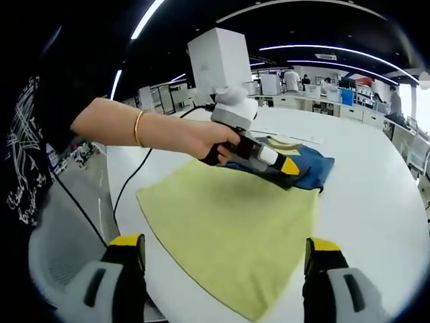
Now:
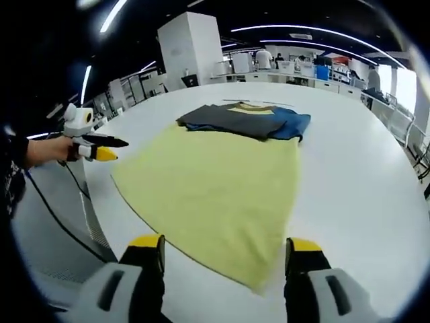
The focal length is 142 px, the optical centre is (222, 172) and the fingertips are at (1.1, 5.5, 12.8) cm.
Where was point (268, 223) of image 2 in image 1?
[276, 274]
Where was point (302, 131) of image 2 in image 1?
[324, 181]
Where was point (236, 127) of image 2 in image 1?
[262, 170]
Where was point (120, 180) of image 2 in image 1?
[145, 204]
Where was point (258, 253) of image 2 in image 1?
[263, 297]
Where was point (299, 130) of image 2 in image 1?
[321, 180]
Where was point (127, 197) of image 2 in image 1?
[150, 222]
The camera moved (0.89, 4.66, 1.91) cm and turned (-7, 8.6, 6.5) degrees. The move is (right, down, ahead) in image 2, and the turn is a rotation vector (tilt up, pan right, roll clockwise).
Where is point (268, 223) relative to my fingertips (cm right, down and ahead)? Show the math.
In image 1: (276, 274)
Lens distortion: too large to triangulate
Depth ≈ 13.3 cm
Right of the camera ≈ 4.7 cm
Down from the camera ≈ 5.2 cm
Offset = (right, down, depth) - fingertips = (4.7, 5.2, 13.3) - (1.1, 5.5, 12.8) = (3.6, -0.3, 0.5) cm
Between the fingers? maybe
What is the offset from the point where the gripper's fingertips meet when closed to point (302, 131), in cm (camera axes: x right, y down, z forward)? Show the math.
In image 1: (324, 181)
Lens distortion: too large to triangulate
Depth ≈ 24.2 cm
Right of the camera ≈ 16.0 cm
Down from the camera ≈ -8.1 cm
Offset = (right, down, depth) - fingertips = (16.0, -8.1, 24.2) - (1.1, 5.5, 12.8) = (14.9, -13.6, 11.4) cm
Between the fingers? no
